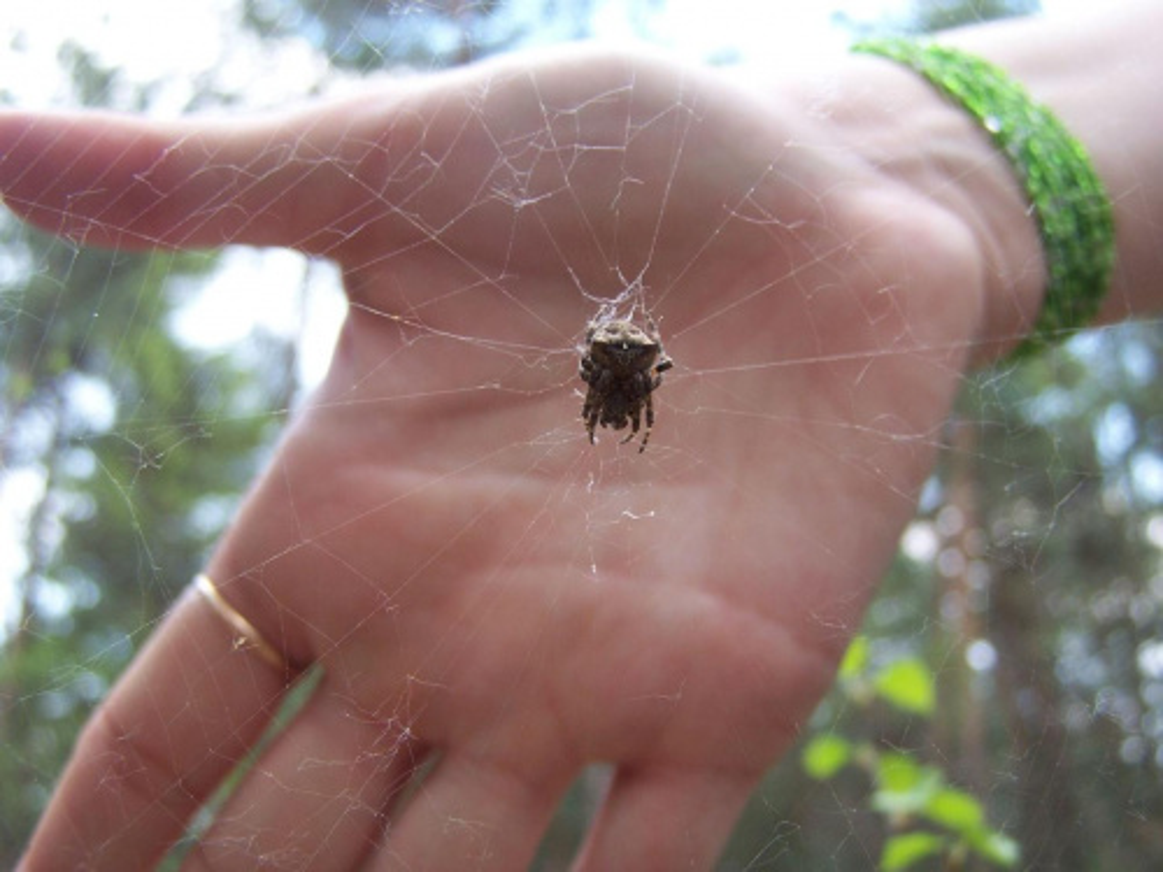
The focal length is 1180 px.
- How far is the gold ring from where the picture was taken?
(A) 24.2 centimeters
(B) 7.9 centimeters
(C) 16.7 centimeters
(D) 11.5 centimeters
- (C)
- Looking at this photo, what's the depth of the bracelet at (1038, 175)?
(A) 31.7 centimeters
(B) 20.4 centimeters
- (B)
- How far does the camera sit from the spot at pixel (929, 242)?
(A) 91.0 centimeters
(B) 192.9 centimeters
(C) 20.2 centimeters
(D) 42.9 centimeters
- (C)
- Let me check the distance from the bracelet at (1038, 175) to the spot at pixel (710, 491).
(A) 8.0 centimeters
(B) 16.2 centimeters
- (A)
